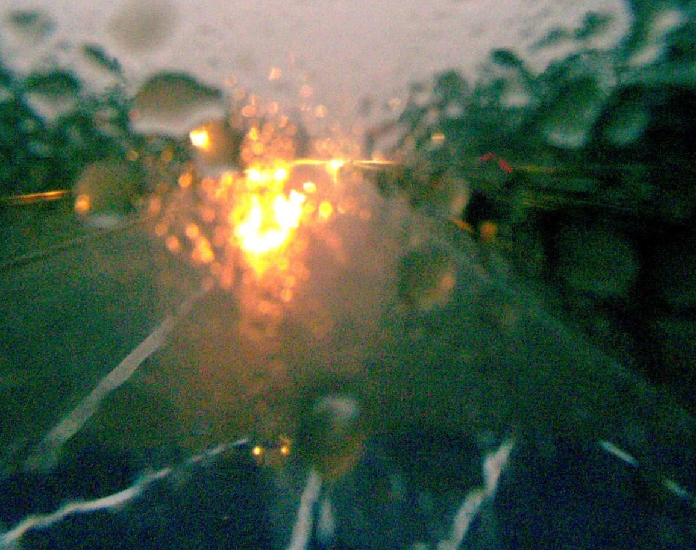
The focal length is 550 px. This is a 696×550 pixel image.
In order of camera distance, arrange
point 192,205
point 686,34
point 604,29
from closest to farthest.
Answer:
point 192,205, point 686,34, point 604,29

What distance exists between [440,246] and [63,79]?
59.1 metres

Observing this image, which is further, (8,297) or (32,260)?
(32,260)

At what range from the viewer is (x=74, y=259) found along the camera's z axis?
998 cm

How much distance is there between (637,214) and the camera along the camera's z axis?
826 cm

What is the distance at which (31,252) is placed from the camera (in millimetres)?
10666

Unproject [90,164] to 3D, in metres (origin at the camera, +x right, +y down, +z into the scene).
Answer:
(-20.92, -8.92, 42.86)

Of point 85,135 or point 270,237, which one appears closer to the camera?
point 270,237

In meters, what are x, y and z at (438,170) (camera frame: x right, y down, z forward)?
(3.50, -4.09, 21.08)

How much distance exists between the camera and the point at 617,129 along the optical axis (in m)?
58.3

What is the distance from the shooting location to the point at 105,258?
32.4 feet

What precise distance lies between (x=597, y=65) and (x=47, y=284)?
7857cm

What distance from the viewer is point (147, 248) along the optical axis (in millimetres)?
11009

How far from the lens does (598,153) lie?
62564mm

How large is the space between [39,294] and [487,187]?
1117cm

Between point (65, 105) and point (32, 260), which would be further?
point (65, 105)

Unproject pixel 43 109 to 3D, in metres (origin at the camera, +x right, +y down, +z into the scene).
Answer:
(-24.38, -13.15, 41.19)

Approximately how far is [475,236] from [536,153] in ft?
232

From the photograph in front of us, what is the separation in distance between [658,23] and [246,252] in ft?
164

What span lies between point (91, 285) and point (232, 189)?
25311 mm

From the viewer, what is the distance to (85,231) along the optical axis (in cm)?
1401

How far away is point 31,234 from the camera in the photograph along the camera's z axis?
13.8 m

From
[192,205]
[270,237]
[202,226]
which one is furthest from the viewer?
[192,205]
